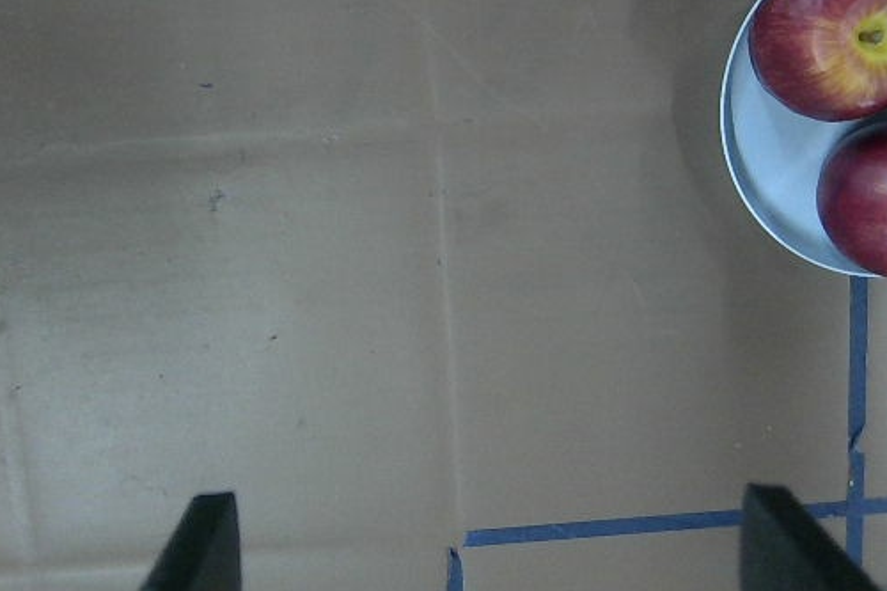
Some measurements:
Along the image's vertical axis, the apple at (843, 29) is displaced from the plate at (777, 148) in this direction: up.
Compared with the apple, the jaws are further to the left in the image.
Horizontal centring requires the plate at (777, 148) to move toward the left.
